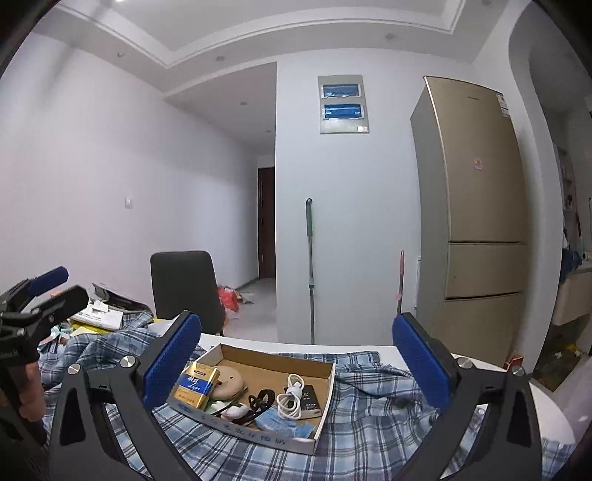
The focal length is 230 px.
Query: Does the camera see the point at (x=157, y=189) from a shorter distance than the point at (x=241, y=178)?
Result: Yes.
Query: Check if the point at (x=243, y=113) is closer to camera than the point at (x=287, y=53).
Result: No.
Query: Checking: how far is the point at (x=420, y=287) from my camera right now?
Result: 1.27 metres.
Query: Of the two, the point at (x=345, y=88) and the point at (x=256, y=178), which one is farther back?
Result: The point at (x=256, y=178).
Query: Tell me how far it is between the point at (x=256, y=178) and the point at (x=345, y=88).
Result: 3.17 metres.
